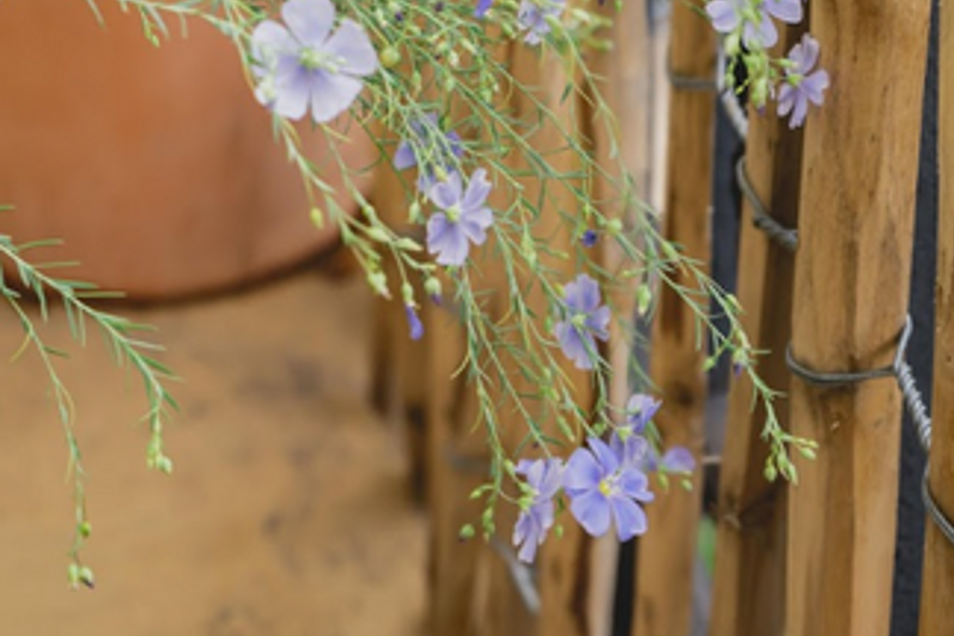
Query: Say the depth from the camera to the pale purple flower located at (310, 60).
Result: 0.602m
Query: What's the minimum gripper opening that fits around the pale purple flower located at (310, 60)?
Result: 0.025m
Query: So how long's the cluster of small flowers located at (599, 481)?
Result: 0.046m
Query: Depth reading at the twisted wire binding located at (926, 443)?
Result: 0.792m
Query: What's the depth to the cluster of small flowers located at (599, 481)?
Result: 0.710m
